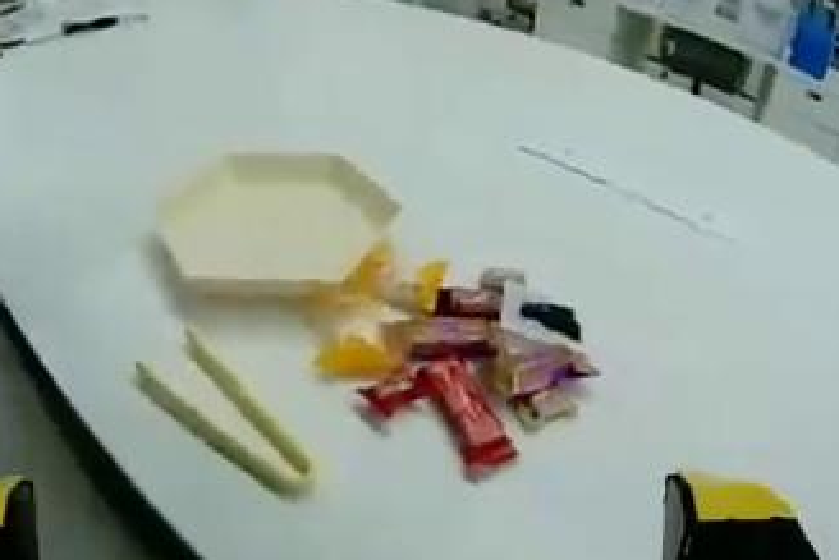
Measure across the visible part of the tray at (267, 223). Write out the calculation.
Real span ≈ 20.7 cm
Edge pixels: (159, 225), (390, 225)
Span in pixels = 390 − 159 = 231 px
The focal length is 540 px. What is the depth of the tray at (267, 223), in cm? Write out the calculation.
Distance = focal length × real span / span in pixels = 540 × 20.7 / 231 = 48.4 cm
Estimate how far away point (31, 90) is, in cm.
79.7
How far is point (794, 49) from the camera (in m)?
1.681
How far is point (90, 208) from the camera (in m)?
0.509
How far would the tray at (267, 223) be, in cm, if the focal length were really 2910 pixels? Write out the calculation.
Distance = focal length × real span / span in pixels = 2910 × 20.7 / 231 = 260.8 cm
